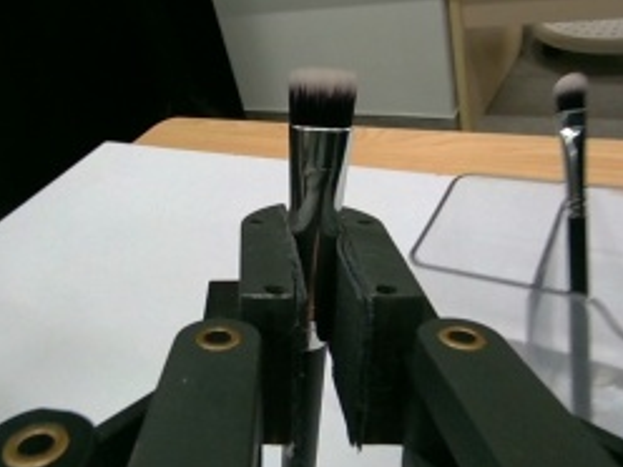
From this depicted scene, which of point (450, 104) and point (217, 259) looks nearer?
point (217, 259)

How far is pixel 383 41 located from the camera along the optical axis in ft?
4.965

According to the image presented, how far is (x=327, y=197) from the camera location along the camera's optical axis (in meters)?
0.098

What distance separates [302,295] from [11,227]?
531 mm

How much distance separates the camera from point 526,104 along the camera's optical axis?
1668 millimetres

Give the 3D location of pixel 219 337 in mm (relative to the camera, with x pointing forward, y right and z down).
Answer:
(72, -12, 14)

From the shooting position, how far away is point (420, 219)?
0.387 m

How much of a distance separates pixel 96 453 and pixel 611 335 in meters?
0.171

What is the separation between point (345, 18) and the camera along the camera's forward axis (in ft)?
4.992

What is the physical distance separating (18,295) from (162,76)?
4.153ft

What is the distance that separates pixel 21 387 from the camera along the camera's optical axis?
34.2 centimetres

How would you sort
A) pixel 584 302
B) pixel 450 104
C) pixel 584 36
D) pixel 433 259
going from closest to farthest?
pixel 584 302
pixel 433 259
pixel 450 104
pixel 584 36

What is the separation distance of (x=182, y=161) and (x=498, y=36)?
143.2 cm

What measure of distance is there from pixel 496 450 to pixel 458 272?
150 mm

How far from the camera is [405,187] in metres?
0.421

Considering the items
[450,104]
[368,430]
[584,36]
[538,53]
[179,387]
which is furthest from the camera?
[538,53]

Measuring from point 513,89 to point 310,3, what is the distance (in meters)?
0.698

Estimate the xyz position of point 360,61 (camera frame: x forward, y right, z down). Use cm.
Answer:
(158.7, 13.9, -49.9)

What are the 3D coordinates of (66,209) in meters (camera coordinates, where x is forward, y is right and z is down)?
(0.522, -0.244, -0.024)

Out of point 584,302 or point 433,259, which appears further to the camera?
point 433,259

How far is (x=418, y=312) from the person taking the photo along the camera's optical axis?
80mm

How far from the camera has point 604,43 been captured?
163.2 cm

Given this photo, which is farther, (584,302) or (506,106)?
(506,106)
